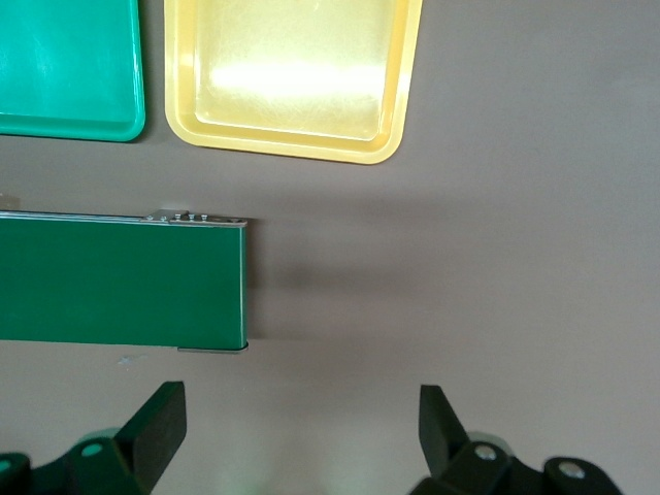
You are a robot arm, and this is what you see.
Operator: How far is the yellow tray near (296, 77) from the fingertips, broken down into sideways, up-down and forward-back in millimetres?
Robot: Move the gripper 28 millimetres left, 221 millimetres up and 320 millimetres forward.
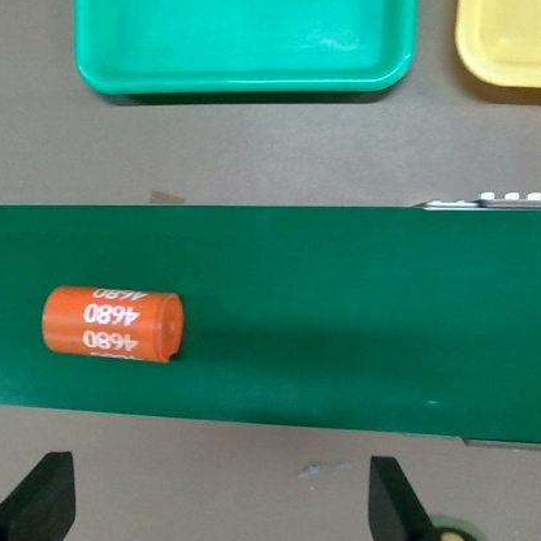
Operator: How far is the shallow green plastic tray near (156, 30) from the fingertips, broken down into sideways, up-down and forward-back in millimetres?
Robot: Move the gripper 68 millimetres left, 233 millimetres up and 260 millimetres forward.
